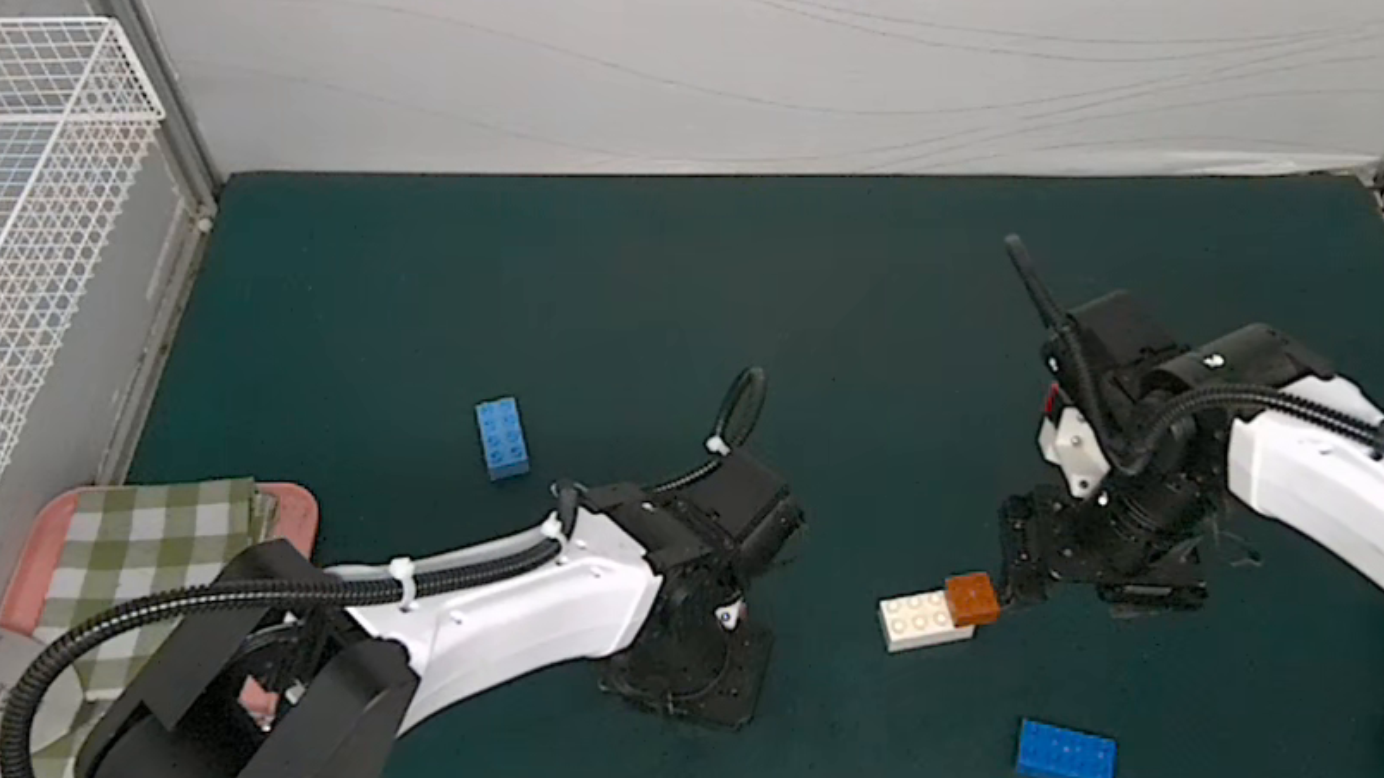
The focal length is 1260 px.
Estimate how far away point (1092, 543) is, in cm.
75.1
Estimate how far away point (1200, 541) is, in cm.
70.1
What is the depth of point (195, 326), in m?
1.13
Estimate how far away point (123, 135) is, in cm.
78.2
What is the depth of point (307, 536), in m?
0.98
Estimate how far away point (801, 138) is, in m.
1.22
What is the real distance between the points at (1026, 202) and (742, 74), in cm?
31.7
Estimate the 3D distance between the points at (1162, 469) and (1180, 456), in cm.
1.5
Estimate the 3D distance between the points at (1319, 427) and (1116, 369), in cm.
13.6
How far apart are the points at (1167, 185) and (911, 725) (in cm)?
62.8
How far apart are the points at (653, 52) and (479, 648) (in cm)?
73.3
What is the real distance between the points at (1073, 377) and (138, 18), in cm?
85.7
